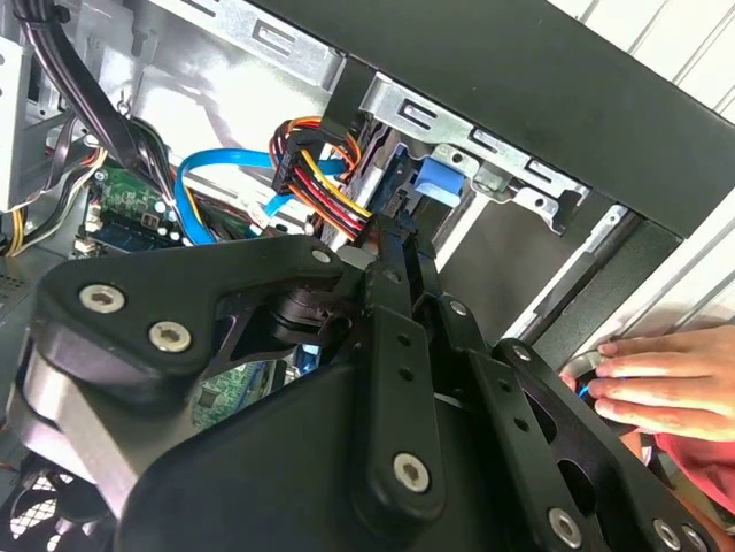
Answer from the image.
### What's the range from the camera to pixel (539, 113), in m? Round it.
0.14 meters

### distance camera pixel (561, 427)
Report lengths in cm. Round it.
10 centimeters

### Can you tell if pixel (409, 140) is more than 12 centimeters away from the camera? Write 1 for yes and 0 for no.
1

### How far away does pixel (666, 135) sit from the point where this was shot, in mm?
140 millimeters

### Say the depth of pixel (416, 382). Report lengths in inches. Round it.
3 inches

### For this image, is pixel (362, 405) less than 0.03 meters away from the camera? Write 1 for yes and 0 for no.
0

